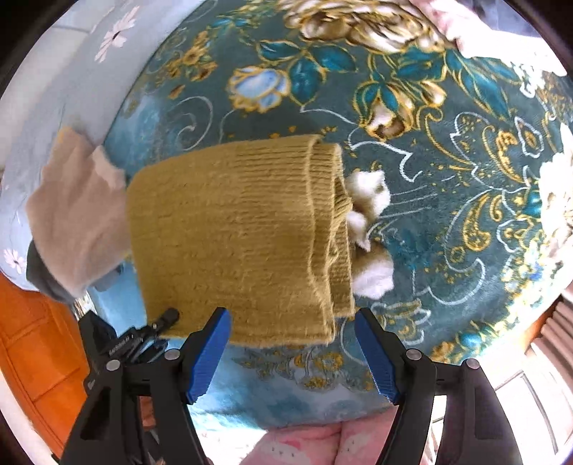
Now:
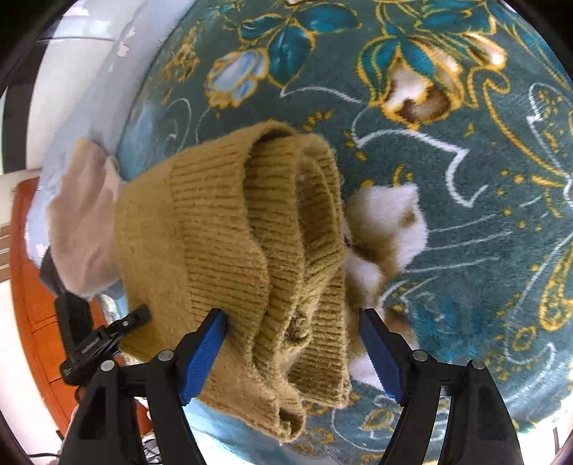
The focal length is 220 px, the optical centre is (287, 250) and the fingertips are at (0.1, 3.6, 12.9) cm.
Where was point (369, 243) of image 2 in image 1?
[358, 203]
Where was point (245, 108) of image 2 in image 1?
[270, 115]
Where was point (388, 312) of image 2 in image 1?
[372, 242]
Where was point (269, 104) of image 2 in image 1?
[291, 116]
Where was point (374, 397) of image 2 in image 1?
[371, 305]
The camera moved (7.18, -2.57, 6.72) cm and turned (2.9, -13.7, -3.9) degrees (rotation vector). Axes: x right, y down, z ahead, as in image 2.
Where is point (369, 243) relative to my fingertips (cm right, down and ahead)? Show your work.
In image 1: (358, 203)
Lens distortion: too large to triangulate
Depth by eye ≈ 10.9 cm
Right of the camera ≈ 4.3 cm
Down from the camera ≈ -0.4 cm
Offset = (right, down, depth) - fingertips = (4.3, -0.4, 10.9) - (0.1, 3.6, 12.9) = (4.2, -4.0, -2.0) cm
Between the fingers? no
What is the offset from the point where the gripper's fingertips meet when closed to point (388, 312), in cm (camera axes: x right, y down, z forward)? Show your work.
In image 1: (372, 242)
Lens distortion: large, but it has little effect on this depth
Corrected for the turn = (372, 242) rotated by (-2.9, 13.7, 3.9) degrees = (440, 261)
Disparity in x = 440 - 388 = 52 px
Pixels from centre = 440 - 287 = 153 px
Depth = (focal length * move right - pixels from centre * move ahead) / disparity = (220 * 7.18 - 153 * 6.72) / 52 = (1579.6 - 1028.16) / 52 = 551.44 / 52 = 10.6 cm
Right of the camera ≈ 5.4 cm
Down from the camera ≈ 3.3 cm
Offset = (right, down, depth) - fingertips = (5.4, 3.3, 10.6) - (0.1, 3.6, 12.9) = (5.3, -0.3, -2.3) cm
Between the fingers? no
